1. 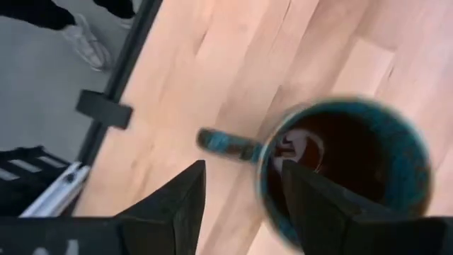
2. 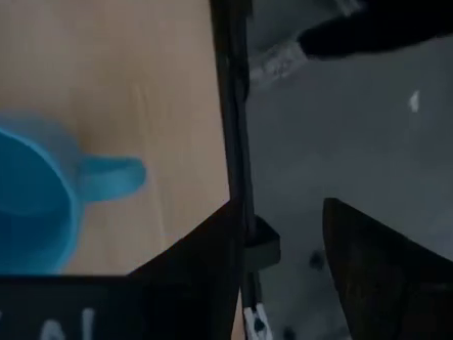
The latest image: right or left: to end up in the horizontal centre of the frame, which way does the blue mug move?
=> Right.
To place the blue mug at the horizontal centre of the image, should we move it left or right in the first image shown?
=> Left.
